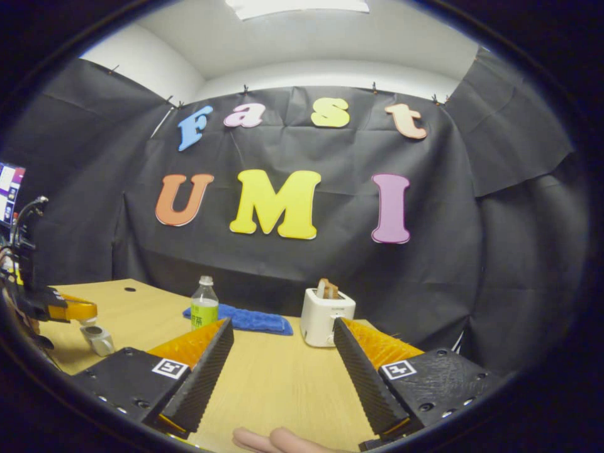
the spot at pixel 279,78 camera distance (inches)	43
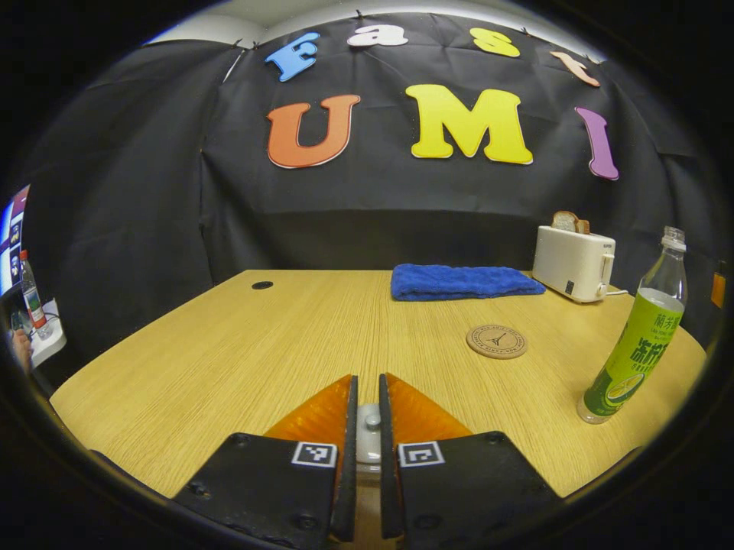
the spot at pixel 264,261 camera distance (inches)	28
